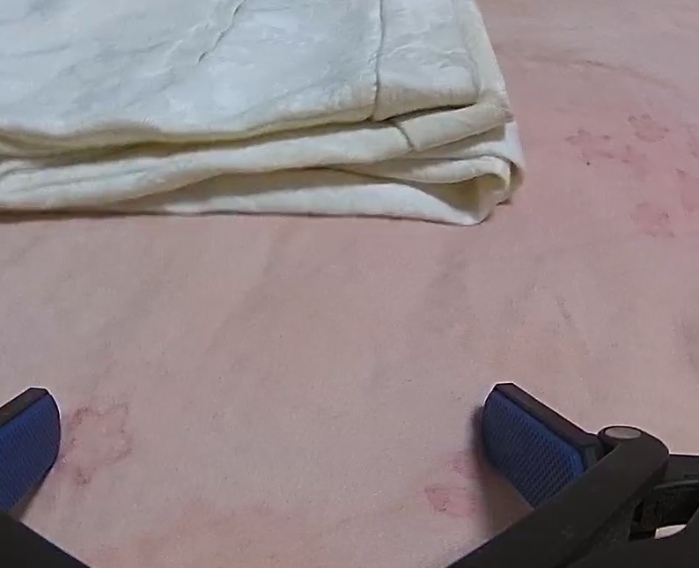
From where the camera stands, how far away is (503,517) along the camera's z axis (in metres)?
0.14

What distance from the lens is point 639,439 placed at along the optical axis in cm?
9.3

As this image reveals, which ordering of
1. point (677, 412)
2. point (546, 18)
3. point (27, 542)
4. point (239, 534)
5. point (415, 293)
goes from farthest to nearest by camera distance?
point (546, 18) > point (415, 293) > point (677, 412) > point (239, 534) > point (27, 542)

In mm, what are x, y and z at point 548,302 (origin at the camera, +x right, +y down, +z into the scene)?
(58, 6, 186)

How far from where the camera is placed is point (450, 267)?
19.7 centimetres

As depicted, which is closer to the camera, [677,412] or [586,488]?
[586,488]

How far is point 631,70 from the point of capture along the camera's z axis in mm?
322

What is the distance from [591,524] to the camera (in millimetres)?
72

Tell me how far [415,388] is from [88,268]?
0.10 metres

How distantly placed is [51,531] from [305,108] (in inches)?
5.52

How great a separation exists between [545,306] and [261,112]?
104mm

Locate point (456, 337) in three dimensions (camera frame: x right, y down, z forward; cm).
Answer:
(2.9, 1.4, 17.5)

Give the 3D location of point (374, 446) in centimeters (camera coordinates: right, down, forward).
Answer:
(0.6, 3.7, 14.8)

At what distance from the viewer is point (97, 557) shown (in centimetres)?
12.0

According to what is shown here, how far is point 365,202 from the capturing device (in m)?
0.21

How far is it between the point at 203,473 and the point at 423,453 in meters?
0.05

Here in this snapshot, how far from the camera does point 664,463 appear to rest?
3.40 inches

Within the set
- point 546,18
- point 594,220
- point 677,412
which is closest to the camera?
point 677,412

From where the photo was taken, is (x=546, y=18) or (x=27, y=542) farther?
(x=546, y=18)

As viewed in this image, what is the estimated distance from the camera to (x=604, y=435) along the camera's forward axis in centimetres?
9.9

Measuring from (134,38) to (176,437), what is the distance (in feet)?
0.62

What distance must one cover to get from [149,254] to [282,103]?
62mm
